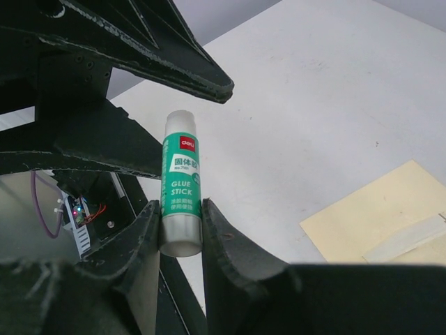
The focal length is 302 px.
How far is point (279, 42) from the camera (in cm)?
73.7
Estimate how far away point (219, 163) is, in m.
0.603
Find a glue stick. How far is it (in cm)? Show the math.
Pixel: (181, 175)
Edge pixels: (161, 183), (200, 183)
Span in pixels = 200 - 161 = 39 px
True span ≈ 1.8 cm
Distance = focal length * true span / span in pixels = 302 * 1.8 / 39 = 13.9 cm
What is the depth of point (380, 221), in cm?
46.5
